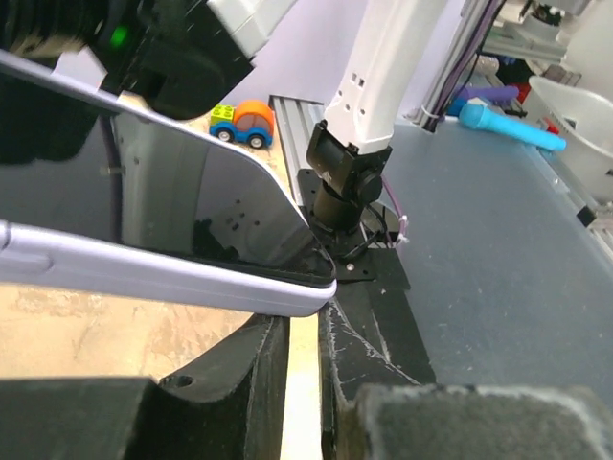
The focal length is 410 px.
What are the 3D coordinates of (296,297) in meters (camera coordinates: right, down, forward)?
(-0.003, 0.019, 0.114)

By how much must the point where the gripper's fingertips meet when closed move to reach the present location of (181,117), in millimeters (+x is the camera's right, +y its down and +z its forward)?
(-70, -90, 90)

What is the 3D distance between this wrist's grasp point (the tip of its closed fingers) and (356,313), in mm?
330

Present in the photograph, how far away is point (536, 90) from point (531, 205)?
19.22 inches

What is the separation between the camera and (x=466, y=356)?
0.456 m

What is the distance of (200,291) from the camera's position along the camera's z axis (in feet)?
0.319

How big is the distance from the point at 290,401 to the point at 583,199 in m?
0.672

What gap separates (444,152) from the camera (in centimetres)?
74.7

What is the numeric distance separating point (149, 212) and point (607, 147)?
1.208 m

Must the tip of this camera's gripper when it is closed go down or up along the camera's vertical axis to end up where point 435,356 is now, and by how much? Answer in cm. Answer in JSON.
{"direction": "down", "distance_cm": 11.4}

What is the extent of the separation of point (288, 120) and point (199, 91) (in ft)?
1.586

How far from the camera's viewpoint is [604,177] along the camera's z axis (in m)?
0.893

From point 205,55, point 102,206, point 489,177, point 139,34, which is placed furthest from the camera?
point 489,177

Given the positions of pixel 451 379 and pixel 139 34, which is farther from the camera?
pixel 451 379

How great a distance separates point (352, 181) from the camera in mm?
453

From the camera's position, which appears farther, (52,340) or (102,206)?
(52,340)

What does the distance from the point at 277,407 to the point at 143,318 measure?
0.342 m

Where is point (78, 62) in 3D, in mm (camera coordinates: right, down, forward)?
(-332, -243, 611)

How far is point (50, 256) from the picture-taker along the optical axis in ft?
0.250

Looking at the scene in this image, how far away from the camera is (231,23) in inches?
9.15

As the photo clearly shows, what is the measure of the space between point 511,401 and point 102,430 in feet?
0.105

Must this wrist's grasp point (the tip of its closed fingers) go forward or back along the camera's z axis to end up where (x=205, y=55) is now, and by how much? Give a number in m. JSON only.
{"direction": "forward", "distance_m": 0.083}

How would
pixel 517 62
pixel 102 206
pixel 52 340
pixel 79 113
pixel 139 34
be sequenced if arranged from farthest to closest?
pixel 517 62 → pixel 52 340 → pixel 139 34 → pixel 79 113 → pixel 102 206

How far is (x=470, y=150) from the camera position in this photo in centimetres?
77.2

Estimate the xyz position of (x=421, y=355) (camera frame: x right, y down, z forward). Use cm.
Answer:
(12.7, 13.7, 44.4)

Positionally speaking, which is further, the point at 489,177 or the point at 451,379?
the point at 489,177

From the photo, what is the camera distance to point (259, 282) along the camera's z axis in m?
0.106
